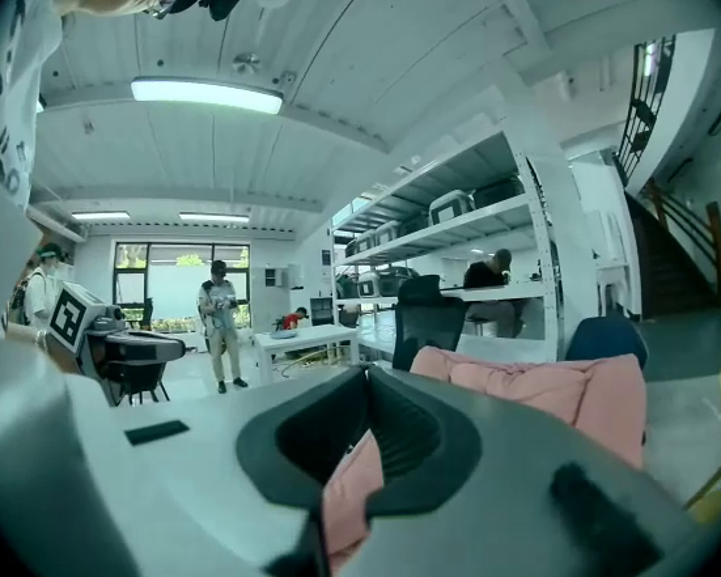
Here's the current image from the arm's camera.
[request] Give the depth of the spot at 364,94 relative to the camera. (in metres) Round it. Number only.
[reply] 1.35
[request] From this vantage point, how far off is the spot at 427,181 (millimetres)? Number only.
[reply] 1279
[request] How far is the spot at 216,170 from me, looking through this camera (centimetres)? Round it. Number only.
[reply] 212
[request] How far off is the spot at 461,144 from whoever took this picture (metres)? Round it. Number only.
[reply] 0.90
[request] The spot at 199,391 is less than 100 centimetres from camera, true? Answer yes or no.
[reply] No
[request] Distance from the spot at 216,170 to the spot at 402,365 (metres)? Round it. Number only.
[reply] 3.22
